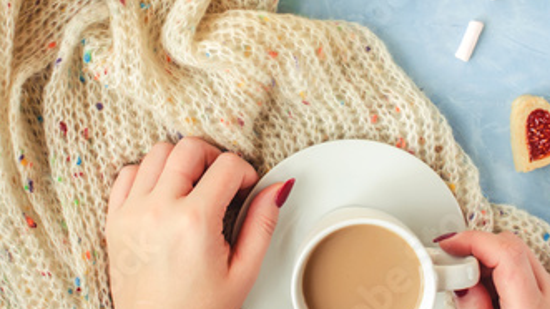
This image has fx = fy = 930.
1. depth of the white cup
In mm, please.
518 mm
2. Guess how far the white saucer is from the lens. In mm, please.
589 mm
3. Has the surface at (75, 243) got more than 430 mm of space between it and the camera?
yes
4. I'm checking: the surface at (540, 238) further than 1000 mm from the camera?
no
